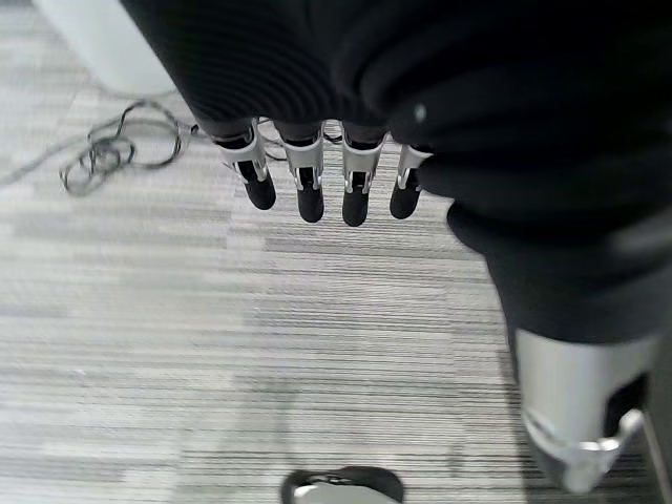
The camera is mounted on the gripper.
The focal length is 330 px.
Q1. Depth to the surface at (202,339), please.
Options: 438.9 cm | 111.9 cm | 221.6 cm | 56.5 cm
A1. 56.5 cm

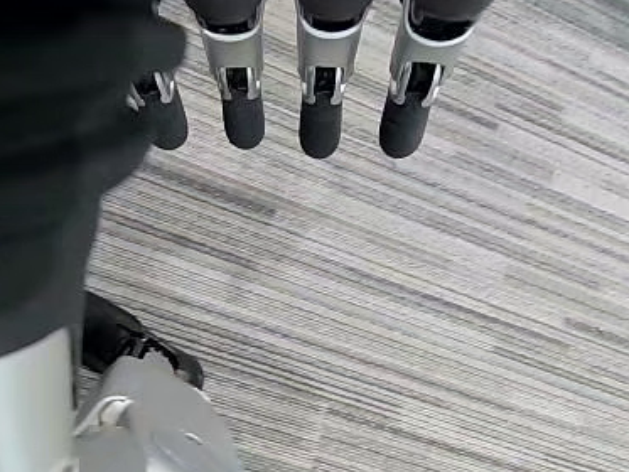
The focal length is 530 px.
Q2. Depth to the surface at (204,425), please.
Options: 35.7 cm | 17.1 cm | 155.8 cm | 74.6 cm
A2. 35.7 cm

